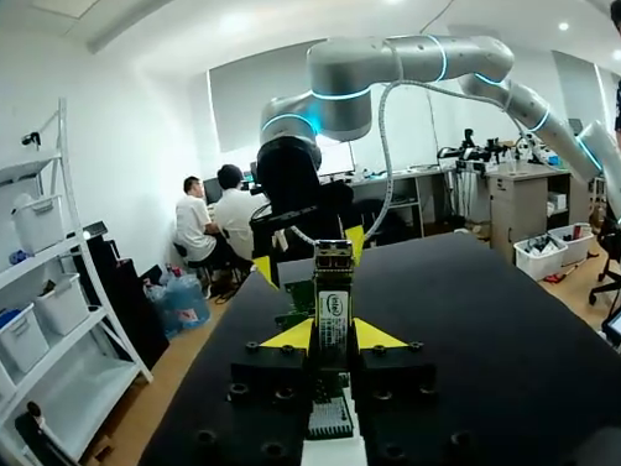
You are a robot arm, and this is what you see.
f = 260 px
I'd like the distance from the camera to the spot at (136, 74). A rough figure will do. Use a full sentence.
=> The spot at (136, 74) lies at roughly 198 cm from the camera.
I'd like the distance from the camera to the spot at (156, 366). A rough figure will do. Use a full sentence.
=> The spot at (156, 366) lies at roughly 142 cm from the camera.
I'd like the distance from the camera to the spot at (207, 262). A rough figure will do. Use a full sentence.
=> The spot at (207, 262) lies at roughly 236 cm from the camera.
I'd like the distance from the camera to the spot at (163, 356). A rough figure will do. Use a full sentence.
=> The spot at (163, 356) lies at roughly 153 cm from the camera.
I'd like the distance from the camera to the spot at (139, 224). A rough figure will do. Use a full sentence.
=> The spot at (139, 224) lies at roughly 210 cm from the camera.
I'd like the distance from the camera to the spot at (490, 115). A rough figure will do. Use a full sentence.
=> The spot at (490, 115) lies at roughly 242 cm from the camera.
